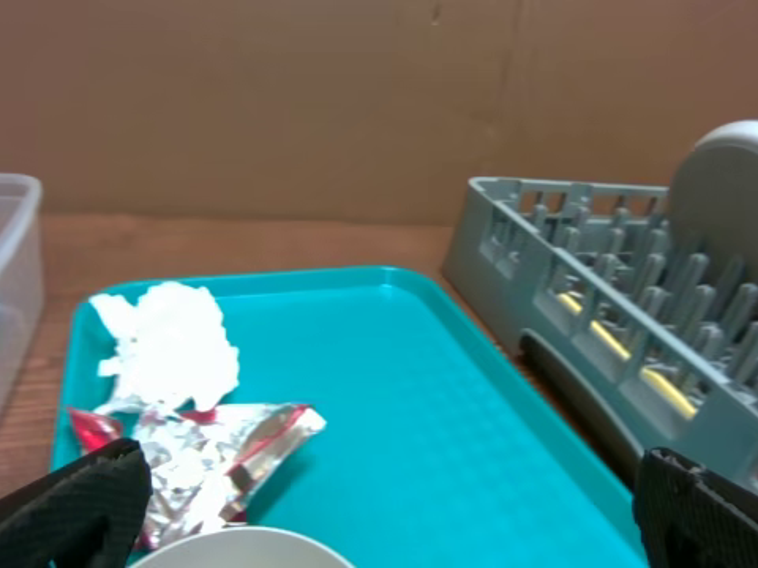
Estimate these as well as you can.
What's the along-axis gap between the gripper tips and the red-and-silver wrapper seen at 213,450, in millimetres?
129 mm.

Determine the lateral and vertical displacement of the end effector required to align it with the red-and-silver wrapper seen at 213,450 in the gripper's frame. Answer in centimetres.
Left 9.3 cm; down 12.1 cm.

